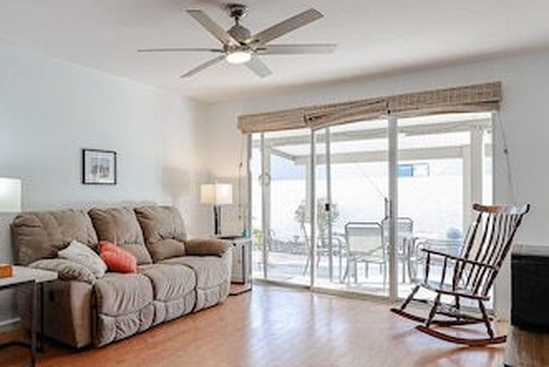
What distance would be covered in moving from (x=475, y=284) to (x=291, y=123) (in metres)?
2.58

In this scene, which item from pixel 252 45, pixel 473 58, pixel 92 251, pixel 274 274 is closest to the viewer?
pixel 252 45

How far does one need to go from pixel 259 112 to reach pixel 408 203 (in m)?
2.07

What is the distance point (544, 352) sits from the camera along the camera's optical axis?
1.58 meters

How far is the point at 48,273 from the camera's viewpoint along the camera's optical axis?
289 centimetres

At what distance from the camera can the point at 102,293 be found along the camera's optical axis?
9.95ft

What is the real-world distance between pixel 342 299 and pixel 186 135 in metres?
2.72

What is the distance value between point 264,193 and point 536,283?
160 inches

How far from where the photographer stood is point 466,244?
4.09m

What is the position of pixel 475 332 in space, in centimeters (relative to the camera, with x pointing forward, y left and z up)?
(388, -160, -124)

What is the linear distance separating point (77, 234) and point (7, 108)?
1.23 m

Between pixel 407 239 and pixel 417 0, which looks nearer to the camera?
pixel 417 0

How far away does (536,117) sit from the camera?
4334 mm

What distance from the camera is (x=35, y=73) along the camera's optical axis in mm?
3665

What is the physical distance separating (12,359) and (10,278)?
2.10 ft

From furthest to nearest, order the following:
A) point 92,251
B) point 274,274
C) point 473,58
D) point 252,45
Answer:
1. point 274,274
2. point 473,58
3. point 92,251
4. point 252,45

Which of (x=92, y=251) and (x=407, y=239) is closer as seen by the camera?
(x=92, y=251)

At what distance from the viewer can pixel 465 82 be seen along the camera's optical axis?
458cm

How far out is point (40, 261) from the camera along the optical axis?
3.24 m

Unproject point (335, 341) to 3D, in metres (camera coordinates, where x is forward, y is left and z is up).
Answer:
(3.51, -0.45, -1.24)

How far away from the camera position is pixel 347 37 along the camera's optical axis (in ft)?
12.0

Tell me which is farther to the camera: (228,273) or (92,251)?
(228,273)

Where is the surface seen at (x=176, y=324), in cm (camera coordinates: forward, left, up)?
(375, 88, -125)
